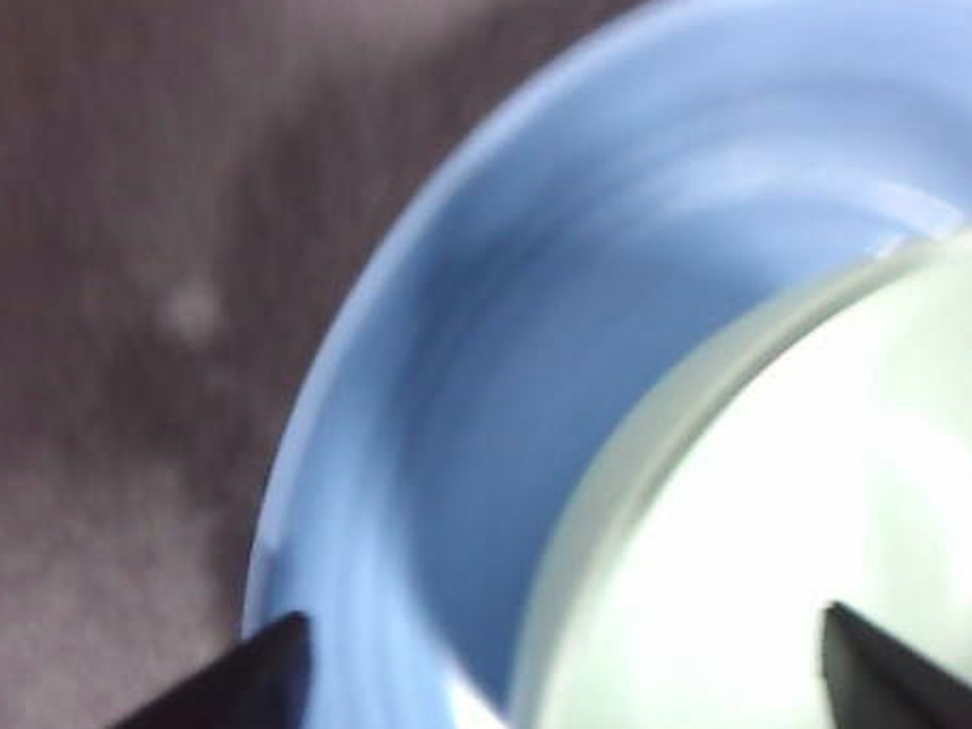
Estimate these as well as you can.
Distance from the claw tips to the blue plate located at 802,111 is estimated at 9.7 cm.
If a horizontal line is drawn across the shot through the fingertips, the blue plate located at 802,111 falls above it.
